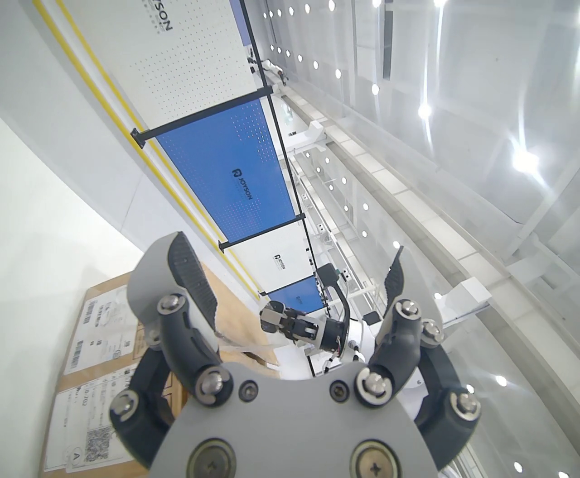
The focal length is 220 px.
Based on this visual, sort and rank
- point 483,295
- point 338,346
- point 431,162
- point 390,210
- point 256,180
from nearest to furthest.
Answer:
point 338,346
point 256,180
point 483,295
point 431,162
point 390,210

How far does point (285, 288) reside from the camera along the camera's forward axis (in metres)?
3.919

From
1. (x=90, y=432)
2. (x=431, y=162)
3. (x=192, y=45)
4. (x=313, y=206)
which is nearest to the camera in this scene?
(x=90, y=432)

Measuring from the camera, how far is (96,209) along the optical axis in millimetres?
1077

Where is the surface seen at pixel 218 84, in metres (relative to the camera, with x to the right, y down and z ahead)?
(-0.617, -1.227, 1.662)

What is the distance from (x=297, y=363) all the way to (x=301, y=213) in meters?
3.781

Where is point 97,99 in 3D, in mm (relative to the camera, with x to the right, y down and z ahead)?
(-1366, -962, 1380)

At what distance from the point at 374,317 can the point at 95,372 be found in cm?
859.7

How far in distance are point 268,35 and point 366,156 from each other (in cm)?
903.3

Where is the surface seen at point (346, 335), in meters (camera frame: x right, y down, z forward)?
(0.087, 0.164, 0.366)

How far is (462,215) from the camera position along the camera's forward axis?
743.4cm

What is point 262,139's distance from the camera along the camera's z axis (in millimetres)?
2041

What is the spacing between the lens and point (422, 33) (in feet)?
20.835

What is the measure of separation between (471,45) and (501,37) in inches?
32.92

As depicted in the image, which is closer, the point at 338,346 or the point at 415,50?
the point at 338,346

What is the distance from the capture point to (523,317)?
5.479m

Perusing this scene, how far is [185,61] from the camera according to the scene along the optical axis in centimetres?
151.1

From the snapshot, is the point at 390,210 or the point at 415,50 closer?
the point at 415,50

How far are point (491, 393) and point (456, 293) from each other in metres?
3.866

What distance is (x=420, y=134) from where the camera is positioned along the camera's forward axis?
7.980 metres

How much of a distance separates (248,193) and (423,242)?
325.80 inches

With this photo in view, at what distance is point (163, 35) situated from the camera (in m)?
1.371

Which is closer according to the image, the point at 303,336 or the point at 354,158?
the point at 303,336
